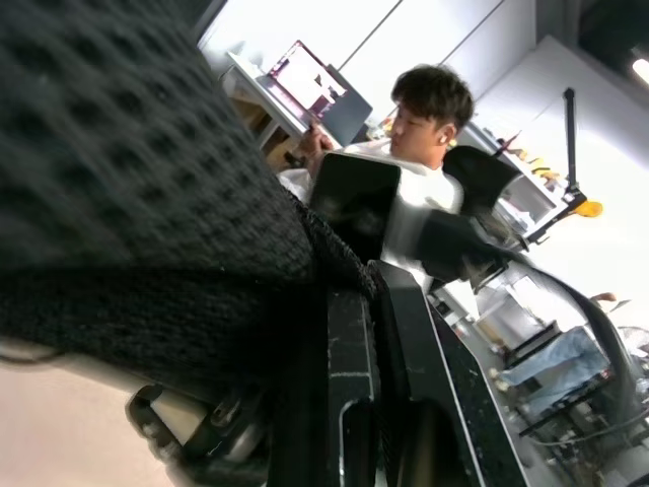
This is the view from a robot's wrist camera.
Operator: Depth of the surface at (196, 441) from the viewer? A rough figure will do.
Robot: 10 cm
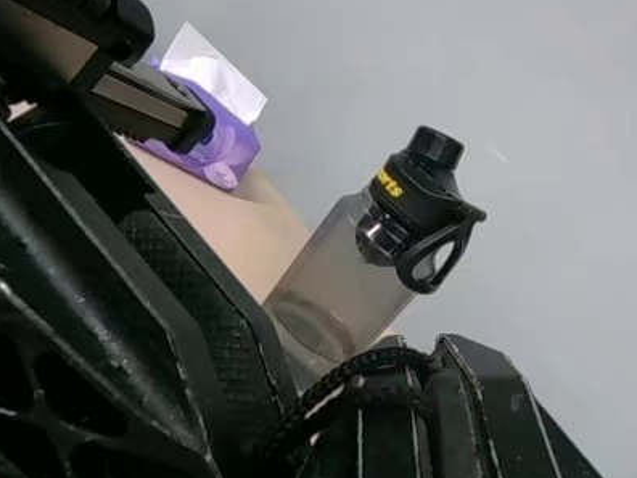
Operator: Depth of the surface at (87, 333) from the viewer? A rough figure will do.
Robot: 7 cm
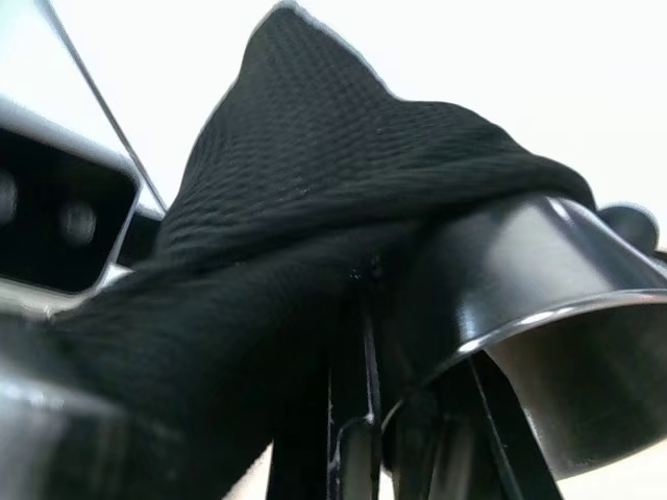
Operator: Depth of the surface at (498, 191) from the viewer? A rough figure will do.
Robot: 7 cm
